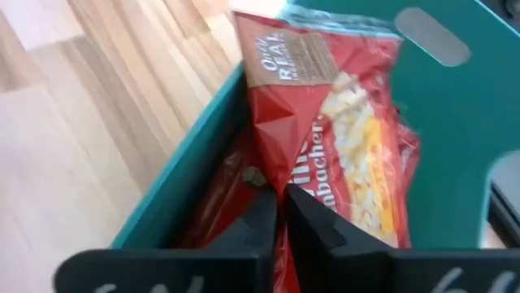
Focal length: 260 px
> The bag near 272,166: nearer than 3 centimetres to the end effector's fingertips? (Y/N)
Y
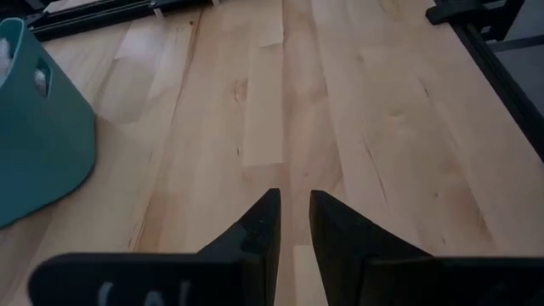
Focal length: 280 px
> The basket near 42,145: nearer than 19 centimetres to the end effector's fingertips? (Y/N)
N
